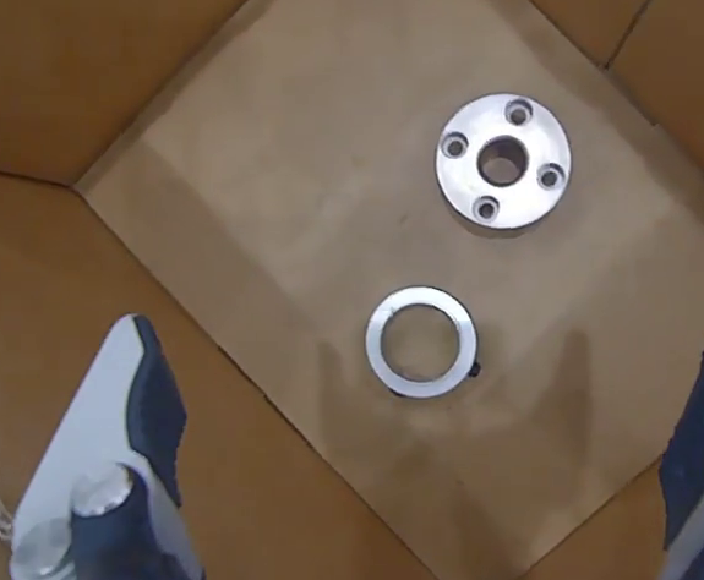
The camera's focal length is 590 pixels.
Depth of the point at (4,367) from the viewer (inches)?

Roughly 7.3in from the viewpoint.

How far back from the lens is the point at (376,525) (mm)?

Maybe 271mm.

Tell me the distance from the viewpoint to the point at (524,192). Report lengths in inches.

9.4in, roughly.

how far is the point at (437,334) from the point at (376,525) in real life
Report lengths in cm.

About 9.3cm, straight-line.

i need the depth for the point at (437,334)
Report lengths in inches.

The camera is 10.6in from the point at (437,334).

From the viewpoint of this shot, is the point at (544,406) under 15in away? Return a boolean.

true

